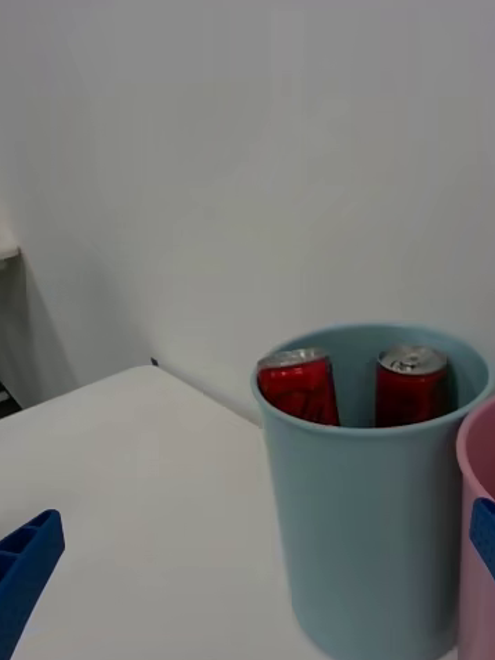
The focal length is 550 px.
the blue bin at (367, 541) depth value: 0.339 m
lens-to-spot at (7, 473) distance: 0.711 m
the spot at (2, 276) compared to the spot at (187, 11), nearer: the spot at (187, 11)
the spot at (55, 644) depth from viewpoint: 0.453 m
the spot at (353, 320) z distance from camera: 0.535 m
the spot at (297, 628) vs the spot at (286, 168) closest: the spot at (297, 628)
